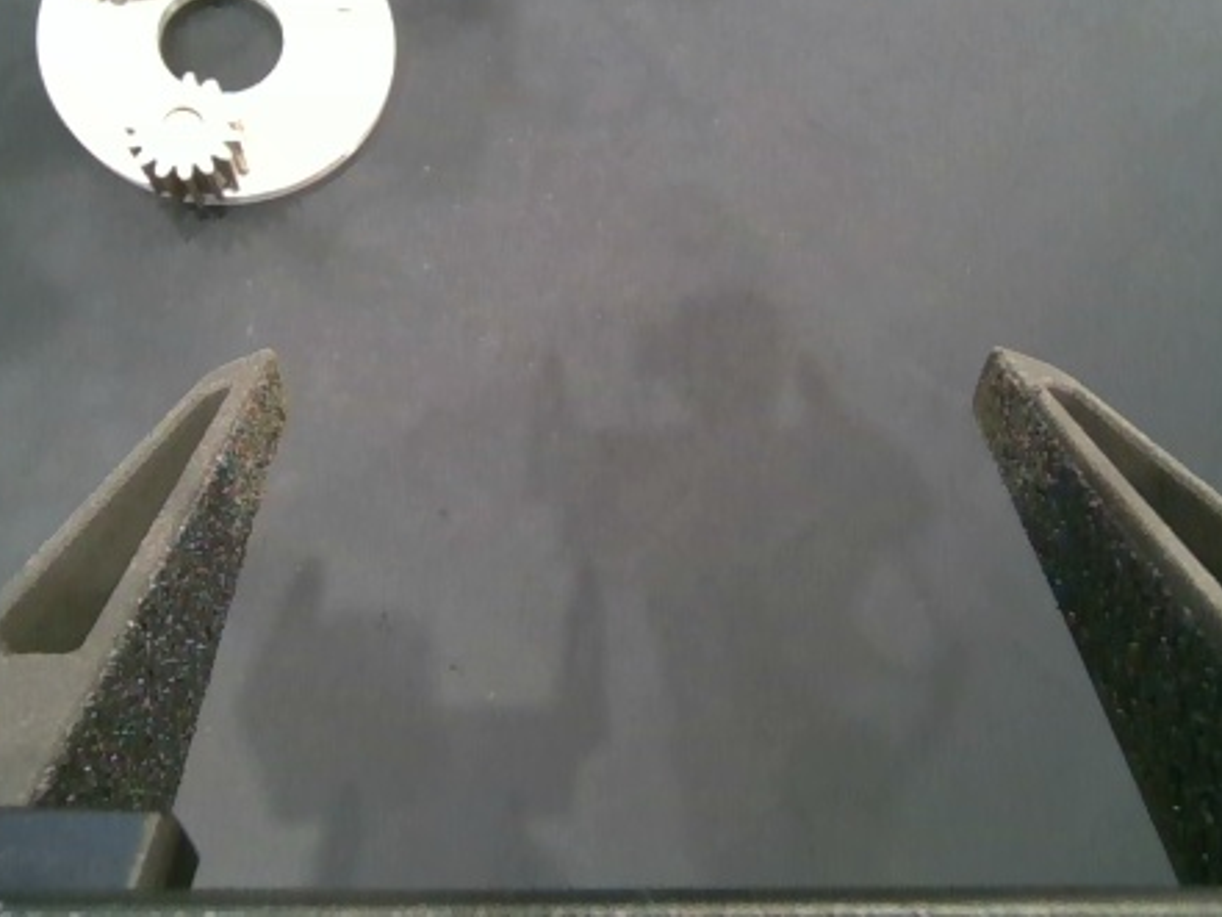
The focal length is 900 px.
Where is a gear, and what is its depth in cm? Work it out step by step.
Pixel: (187, 145)
Edge pixels: (162, 113), (234, 186)
Size in pixels = sqrt((234 - 162)^2 + (186 - 113)^2) = 103 px
Real size ≈ 4.0 cm
Distance from the camera = focal length * real size / size in pixels = 900 * 4.0 / 103 = 35.0 cm
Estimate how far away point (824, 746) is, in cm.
35.4
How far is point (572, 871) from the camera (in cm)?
33.1
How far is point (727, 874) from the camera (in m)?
0.339
